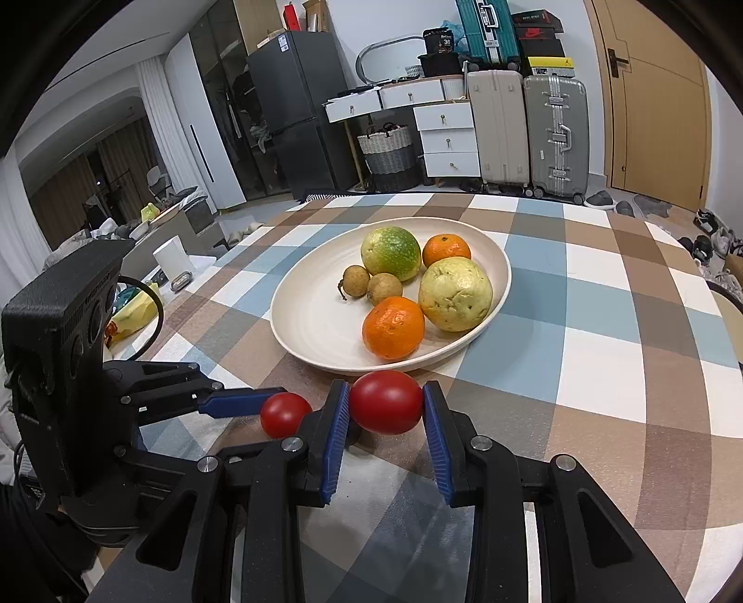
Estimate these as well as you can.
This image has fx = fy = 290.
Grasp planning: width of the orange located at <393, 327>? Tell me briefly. 4.1 centimeters or so.
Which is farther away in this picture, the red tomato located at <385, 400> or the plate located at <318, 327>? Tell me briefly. It would be the plate.
